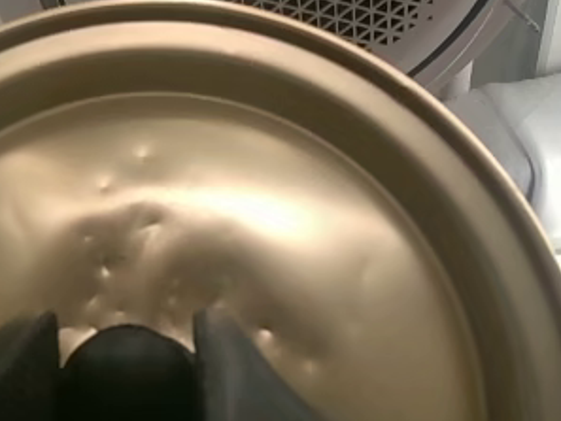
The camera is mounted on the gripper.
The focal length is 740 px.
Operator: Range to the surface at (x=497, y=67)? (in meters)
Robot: 1.945 m
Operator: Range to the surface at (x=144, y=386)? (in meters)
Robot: 0.122 m
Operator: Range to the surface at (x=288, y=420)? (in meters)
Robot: 0.083 m
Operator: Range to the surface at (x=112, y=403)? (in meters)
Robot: 0.122 m
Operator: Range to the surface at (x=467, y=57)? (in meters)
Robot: 1.362 m
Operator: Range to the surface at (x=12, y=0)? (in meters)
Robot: 1.065 m
